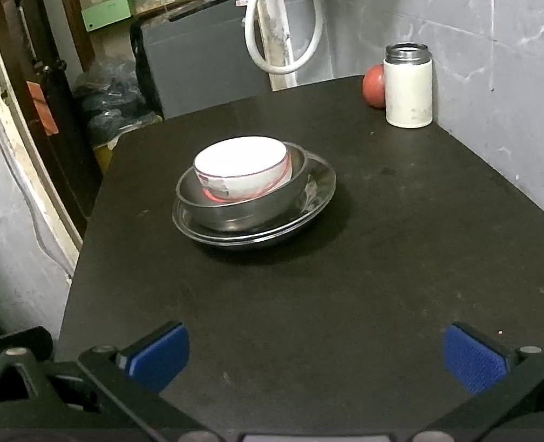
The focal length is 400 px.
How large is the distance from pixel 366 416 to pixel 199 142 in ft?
1.689

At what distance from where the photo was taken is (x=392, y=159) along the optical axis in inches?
19.88

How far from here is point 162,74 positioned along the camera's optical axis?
128.7 centimetres

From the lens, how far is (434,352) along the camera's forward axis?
27.5 centimetres

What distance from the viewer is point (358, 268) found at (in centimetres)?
36.3

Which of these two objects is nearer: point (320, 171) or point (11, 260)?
point (320, 171)

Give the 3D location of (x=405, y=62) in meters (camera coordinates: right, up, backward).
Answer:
(0.179, 0.221, -0.500)

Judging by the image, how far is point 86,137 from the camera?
1.690 m

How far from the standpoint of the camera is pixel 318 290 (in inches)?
13.81

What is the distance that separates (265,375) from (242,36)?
123.5 centimetres

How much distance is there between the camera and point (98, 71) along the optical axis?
6.086 feet

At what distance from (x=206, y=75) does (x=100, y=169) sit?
2.517 feet

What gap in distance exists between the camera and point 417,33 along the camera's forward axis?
51.1 cm

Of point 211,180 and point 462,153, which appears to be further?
point 462,153

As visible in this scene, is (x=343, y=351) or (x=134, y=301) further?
(x=134, y=301)

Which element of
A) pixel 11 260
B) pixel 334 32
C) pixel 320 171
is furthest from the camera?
pixel 11 260

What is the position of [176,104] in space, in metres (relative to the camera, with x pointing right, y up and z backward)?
(-0.347, 0.413, -1.366)

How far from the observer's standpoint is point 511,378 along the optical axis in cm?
6.6

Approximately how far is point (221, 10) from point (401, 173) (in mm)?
1023

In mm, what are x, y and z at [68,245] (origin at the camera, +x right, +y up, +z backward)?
(-648, -73, -1149)

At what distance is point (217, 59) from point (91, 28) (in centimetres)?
104.6

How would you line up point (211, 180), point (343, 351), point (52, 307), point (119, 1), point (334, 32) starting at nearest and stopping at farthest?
point (343, 351)
point (211, 180)
point (334, 32)
point (52, 307)
point (119, 1)

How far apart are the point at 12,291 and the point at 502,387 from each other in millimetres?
1464
